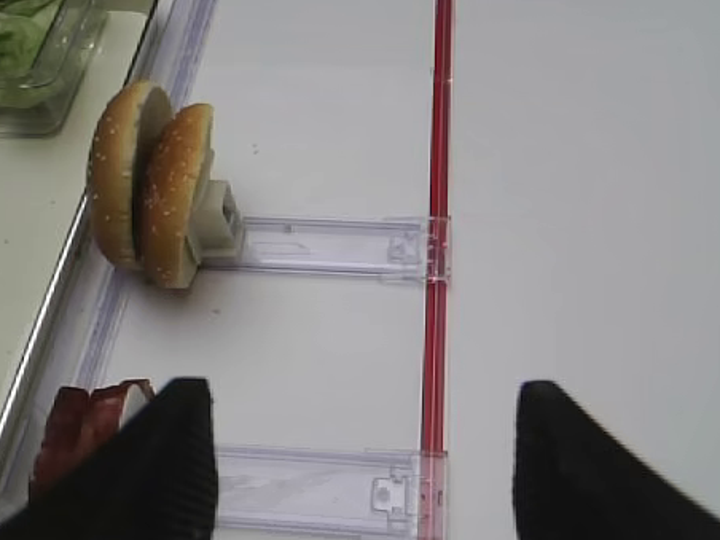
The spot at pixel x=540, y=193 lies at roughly 424 mm from the camera.
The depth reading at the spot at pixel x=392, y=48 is 494 mm.
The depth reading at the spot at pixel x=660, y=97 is 460 mm.
